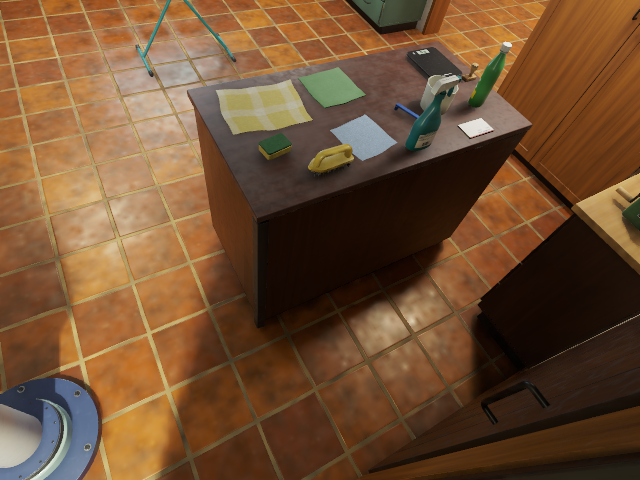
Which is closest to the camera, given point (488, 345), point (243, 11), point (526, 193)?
point (488, 345)

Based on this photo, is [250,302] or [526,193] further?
[526,193]

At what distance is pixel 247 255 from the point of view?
4.980ft

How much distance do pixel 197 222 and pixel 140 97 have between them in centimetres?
114.7

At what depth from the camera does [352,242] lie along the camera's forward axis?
64.15 inches

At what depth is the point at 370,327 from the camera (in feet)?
6.398

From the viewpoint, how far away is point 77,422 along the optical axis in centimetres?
151.7

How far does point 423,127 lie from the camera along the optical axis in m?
1.312

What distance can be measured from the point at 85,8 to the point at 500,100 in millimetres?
3319

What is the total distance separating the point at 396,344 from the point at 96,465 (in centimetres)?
134.9

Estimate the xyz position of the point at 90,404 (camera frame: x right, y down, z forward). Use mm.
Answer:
(-917, 657, 1557)

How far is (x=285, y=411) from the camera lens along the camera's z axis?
5.517 feet

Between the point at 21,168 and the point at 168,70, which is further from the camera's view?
the point at 168,70

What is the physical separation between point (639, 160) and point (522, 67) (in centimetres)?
89.9

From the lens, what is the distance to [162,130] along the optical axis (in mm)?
2514

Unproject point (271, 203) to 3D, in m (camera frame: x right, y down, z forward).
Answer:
(-0.147, -0.111, 1.184)

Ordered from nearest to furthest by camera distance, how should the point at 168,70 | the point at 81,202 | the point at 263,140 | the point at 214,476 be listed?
the point at 263,140, the point at 214,476, the point at 81,202, the point at 168,70

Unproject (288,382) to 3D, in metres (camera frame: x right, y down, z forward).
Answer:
(-0.141, 0.640, 1.750)

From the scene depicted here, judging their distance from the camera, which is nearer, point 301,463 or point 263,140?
point 263,140

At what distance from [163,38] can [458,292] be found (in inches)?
113.92

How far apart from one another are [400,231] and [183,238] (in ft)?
3.747

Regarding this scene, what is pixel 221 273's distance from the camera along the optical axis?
2.005m

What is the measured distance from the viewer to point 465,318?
205.0cm
